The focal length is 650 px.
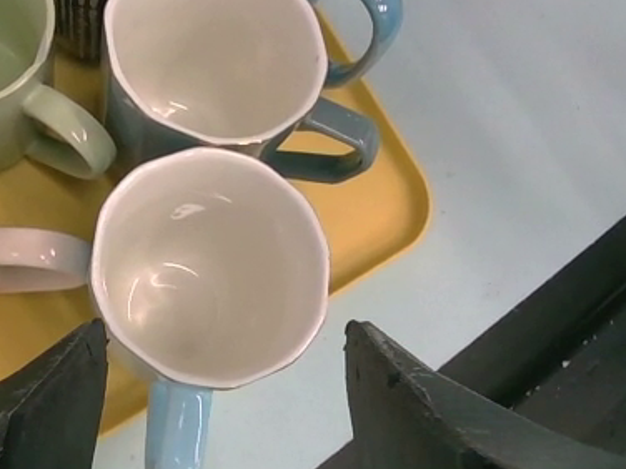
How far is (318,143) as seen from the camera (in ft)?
1.205

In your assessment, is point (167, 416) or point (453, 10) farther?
point (453, 10)

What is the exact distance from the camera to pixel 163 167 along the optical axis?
0.218 meters

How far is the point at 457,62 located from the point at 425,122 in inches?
1.98

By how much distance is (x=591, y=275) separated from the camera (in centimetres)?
42.5

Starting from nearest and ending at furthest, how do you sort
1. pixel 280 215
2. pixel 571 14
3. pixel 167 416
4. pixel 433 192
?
pixel 167 416, pixel 280 215, pixel 433 192, pixel 571 14

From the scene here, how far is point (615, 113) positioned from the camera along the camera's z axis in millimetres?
460

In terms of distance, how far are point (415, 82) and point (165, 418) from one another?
0.271 m

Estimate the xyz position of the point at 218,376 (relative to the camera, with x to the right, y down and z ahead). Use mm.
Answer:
(-31, 46, 207)

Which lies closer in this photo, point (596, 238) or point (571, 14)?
point (596, 238)

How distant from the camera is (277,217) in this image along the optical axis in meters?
0.237

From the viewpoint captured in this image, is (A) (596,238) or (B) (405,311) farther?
(A) (596,238)

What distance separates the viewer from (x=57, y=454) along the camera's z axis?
10.3 centimetres

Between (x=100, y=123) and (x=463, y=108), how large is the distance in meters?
0.233

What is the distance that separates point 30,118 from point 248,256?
0.111 m

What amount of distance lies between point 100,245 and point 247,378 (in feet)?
0.209

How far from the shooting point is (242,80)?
300 millimetres

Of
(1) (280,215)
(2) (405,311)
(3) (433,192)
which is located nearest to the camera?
(1) (280,215)

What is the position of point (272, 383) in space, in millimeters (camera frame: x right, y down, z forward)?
(-21, 76, 328)

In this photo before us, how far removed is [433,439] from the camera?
86mm

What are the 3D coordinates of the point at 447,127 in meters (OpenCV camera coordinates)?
(0.079, -0.065, 0.407)

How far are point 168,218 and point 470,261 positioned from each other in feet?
0.673

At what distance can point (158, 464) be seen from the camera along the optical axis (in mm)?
207
